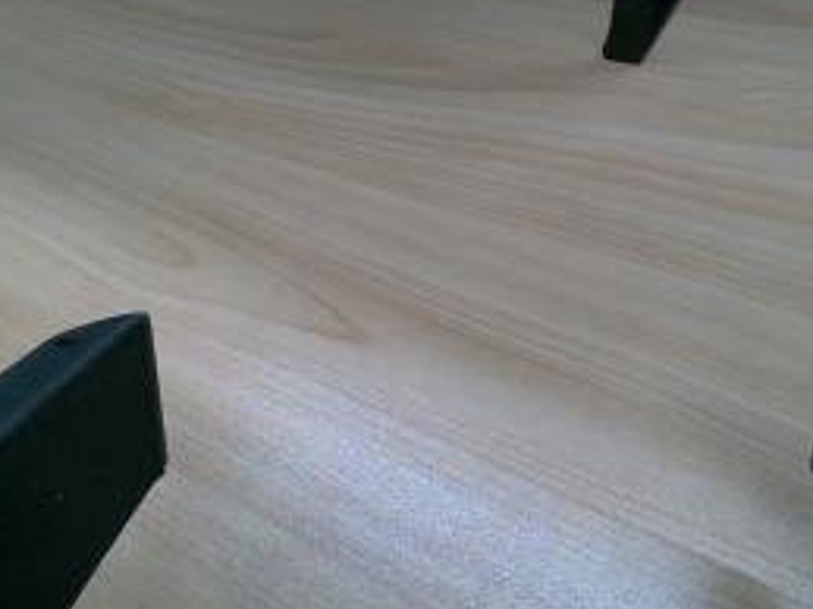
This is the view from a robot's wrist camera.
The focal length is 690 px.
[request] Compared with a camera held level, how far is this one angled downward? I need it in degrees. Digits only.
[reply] 43
